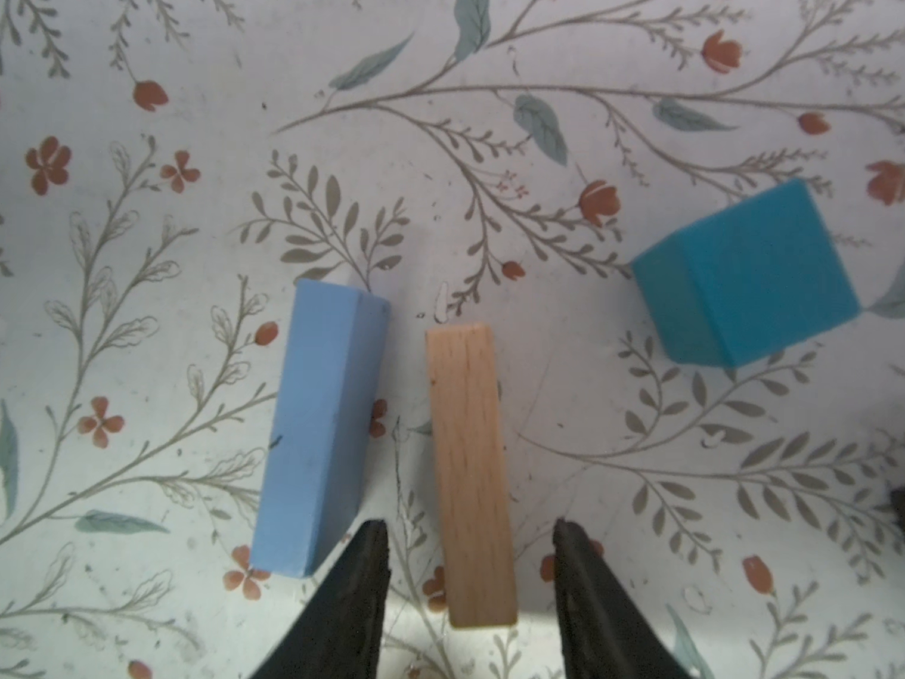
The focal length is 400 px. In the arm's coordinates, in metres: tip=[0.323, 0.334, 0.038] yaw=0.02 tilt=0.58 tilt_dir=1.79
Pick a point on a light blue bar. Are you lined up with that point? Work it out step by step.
Light blue bar: pixel (324, 426)
Going straight down, the gripper lands at: (467, 544)
Gap right in the picture ≈ -0.029 m
Gap up in the picture ≈ 0.028 m
Picture right, in the arm's axes = (cos(yaw), sin(yaw)) = (cos(0.02), sin(0.02)) = (1.000, 0.020)
Picture up, in the arm's axes = (-sin(yaw), cos(yaw)) = (-0.020, 1.000)
Move = gap right × picture right + gap up × picture up = -0.029 × (1.000, 0.020) + 0.028 × (-0.020, 1.000) = (-0.030, 0.027) m
New position = tip + move = (0.323, 0.334) + (-0.030, 0.027) = (0.293, 0.361) m
Length of the move = √((-0.030)² + 0.027²) = 0.040 m
Lined up (within 0.02 m)? 0.040 ≥ 0.02, so no
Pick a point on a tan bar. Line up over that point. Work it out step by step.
Tan bar: pixel (473, 465)
Going straight down, the gripper lands at: (467, 544)
Gap right in the picture ≈ 0.002 m
Gap up in the picture ≈ 0.021 m
Picture right, in the arm's axes = (cos(yaw), sin(yaw)) = (cos(0.02), sin(0.02)) = (1.000, 0.020)
Picture up, in the arm's axes = (-sin(yaw), cos(yaw)) = (-0.020, 1.000)
Move = gap right × picture right + gap up × picture up = 0.002 × (1.000, 0.020) + 0.021 × (-0.020, 1.000) = (0.002, 0.021) m
New position = tip + move = (0.323, 0.334) + (0.002, 0.021) = (0.325, 0.355) m
Length of the move = √(0.002² + 0.021²) = 0.021 m
Lined up before the move (within 0.02 m)? 0.021 ≥ 0.02, so no
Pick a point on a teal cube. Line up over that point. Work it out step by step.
Teal cube: pixel (750, 271)
Going straight down, the gripper lands at: (467, 544)
Gap right in the picture ≈ 0.060 m
Gap up in the picture ≈ 0.058 m
Picture right, in the arm's axes = (cos(yaw), sin(yaw)) = (cos(0.02), sin(0.02)) = (1.000, 0.020)
Picture up, in the arm's axes = (-sin(yaw), cos(yaw)) = (-0.020, 1.000)
Move = gap right × picture right + gap up × picture up = 0.060 × (1.000, 0.020) + 0.058 × (-0.020, 1.000) = (0.059, 0.059) m
New position = tip + move = (0.323, 0.334) + (0.059, 0.059) = (0.382, 0.393) m
Length of the move = √(0.059² + 0.059²) = 0.083 m
Lined up before the move (within 0.02 m)? 0.083 ≥ 0.02, so no
